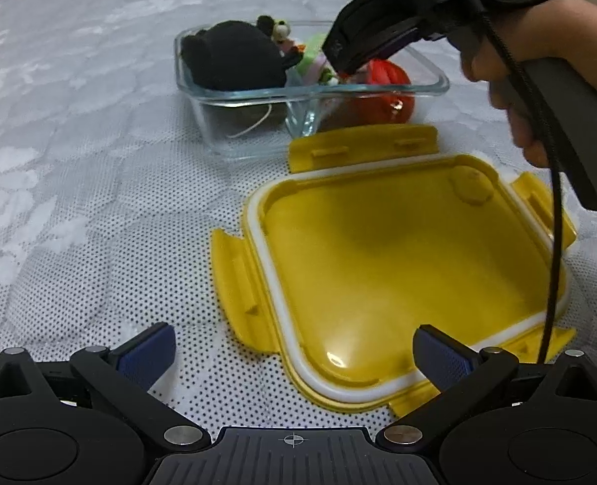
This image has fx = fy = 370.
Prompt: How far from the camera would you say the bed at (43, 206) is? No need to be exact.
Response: About 21 centimetres

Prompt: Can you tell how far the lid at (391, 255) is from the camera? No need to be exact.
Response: About 20 centimetres

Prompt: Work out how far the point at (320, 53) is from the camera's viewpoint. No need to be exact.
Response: About 26 centimetres

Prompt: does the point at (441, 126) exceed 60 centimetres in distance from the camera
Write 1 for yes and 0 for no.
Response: 0

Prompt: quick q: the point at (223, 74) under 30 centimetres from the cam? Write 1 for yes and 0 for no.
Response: 1

